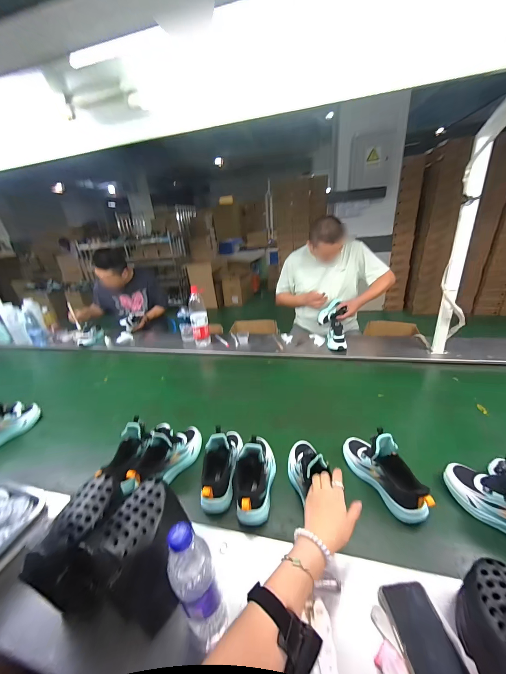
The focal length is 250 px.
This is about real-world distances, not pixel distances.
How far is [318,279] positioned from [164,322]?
116.9 centimetres

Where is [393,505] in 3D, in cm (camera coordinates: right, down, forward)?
(30.5, 36.5, 54.9)

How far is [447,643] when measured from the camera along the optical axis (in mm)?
360

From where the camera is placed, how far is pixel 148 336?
174.0cm

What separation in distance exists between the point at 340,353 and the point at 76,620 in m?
1.105

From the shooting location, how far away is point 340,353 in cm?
118.0

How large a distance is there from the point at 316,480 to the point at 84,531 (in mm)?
397

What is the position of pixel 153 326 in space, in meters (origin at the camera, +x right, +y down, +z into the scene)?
(-0.697, -0.072, 1.768)

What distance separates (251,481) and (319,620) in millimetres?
261

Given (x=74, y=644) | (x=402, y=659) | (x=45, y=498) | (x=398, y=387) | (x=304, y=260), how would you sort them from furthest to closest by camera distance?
1. (x=304, y=260)
2. (x=398, y=387)
3. (x=45, y=498)
4. (x=74, y=644)
5. (x=402, y=659)

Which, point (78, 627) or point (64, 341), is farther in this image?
point (64, 341)

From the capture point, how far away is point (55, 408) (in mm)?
949

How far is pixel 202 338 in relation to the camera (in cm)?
132.3

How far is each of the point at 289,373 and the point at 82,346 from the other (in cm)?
118.5

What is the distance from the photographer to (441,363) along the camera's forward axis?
1.065m

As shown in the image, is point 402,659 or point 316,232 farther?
point 316,232

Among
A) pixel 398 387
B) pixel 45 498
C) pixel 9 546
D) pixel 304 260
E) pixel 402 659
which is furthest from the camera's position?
pixel 304 260

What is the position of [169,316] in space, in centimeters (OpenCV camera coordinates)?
(-65.4, -16.1, 198.0)

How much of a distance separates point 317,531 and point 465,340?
49.43 inches

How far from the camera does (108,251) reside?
145.9 cm

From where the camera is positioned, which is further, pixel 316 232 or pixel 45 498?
pixel 316 232

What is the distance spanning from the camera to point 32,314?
158.9 centimetres

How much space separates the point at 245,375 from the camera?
1229 mm
